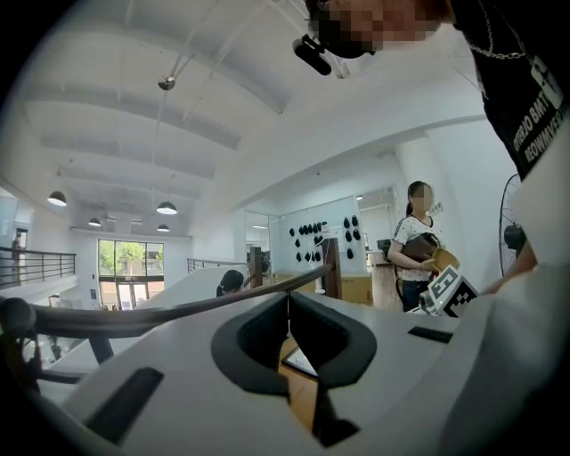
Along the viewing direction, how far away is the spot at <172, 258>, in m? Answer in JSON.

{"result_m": 4.732}

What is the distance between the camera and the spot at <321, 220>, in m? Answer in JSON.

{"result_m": 3.455}

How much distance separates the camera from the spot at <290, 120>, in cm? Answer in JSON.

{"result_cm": 178.4}

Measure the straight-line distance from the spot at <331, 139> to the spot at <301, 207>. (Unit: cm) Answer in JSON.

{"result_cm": 258.0}

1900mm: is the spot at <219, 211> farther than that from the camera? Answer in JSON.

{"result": true}

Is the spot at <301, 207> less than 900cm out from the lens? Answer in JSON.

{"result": true}

